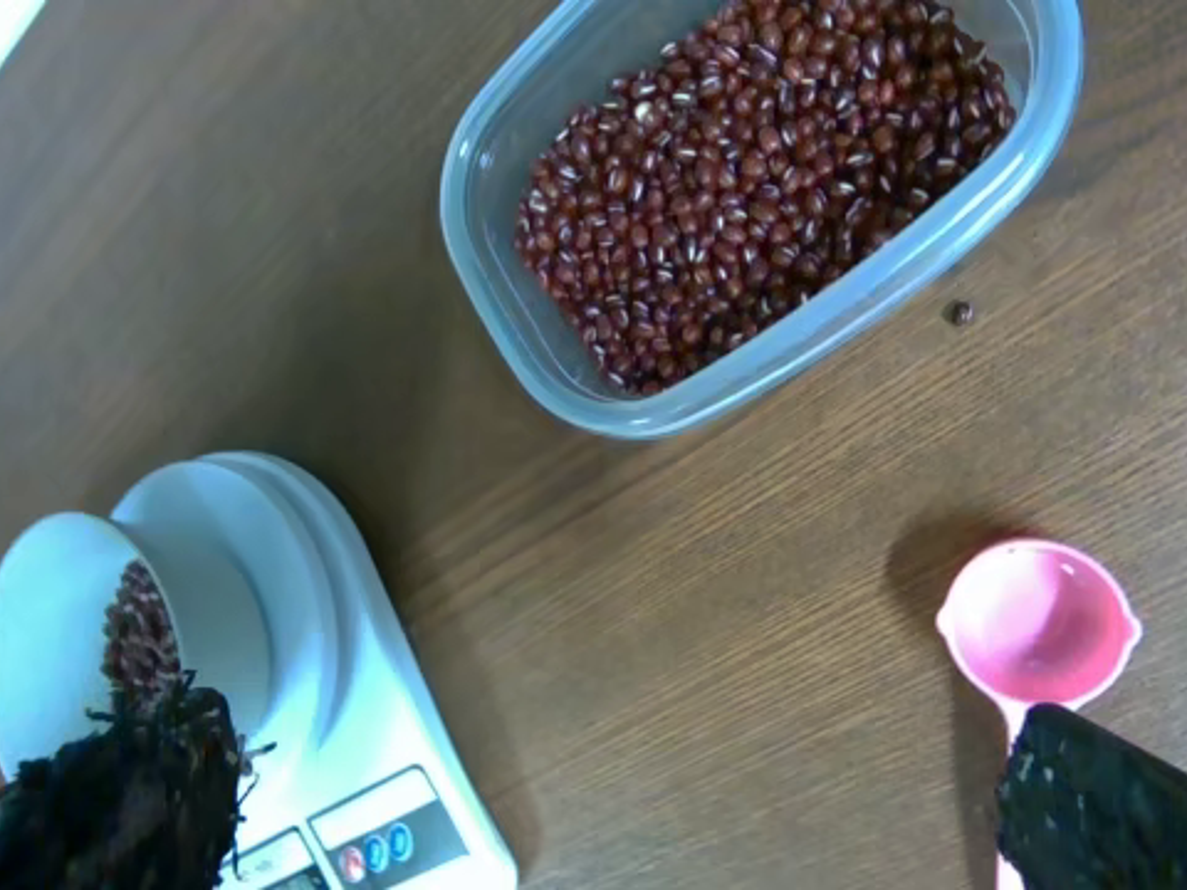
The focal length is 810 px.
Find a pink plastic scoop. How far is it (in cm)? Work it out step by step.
Pixel: (1037, 619)
Endpoints: (988, 550), (1088, 700)
Span in the image = √((1088 − 988)² + (700 − 550)²) = 180 px
True span ≈ 4.6 cm
Depth = focal length × true span / span in the image = 810 × 4.6 / 180 = 20.7 cm
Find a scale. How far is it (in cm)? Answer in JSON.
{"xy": [367, 819], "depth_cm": 31.3}
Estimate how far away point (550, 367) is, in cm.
22.4
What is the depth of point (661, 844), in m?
0.284
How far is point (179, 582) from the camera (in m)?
0.277
